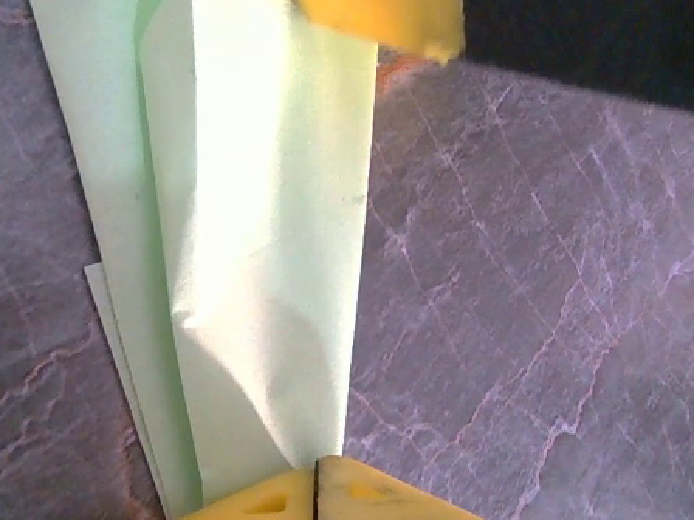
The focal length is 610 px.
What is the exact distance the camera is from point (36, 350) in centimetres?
7.3

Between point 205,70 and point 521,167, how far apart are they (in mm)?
75

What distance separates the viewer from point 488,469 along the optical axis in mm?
120

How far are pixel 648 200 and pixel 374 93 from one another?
0.309 ft

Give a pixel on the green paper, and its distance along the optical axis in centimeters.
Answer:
[270, 208], 9.2 centimeters

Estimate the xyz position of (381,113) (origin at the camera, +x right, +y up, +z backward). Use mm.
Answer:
(6, 26, -111)

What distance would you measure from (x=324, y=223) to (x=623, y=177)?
0.095 m

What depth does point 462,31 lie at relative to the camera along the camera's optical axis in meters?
0.073

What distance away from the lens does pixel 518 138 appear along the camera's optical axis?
133 millimetres

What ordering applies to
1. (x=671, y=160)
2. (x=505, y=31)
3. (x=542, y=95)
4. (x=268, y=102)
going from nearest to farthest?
(x=505, y=31) < (x=268, y=102) < (x=542, y=95) < (x=671, y=160)

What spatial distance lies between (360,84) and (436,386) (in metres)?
0.056

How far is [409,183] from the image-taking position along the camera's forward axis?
0.372 feet

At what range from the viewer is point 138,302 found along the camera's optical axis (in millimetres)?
81

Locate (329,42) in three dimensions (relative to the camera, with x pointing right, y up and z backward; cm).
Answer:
(-0.3, 3.6, -10.0)

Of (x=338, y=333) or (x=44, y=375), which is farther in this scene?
(x=338, y=333)

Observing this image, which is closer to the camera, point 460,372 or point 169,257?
point 169,257

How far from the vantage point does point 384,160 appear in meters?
0.110

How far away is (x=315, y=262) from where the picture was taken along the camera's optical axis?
0.319 ft
